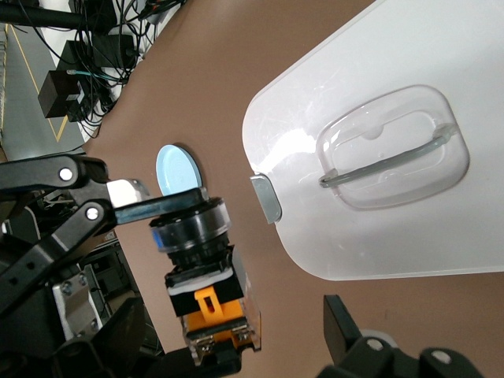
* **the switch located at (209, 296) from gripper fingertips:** 5.1 cm
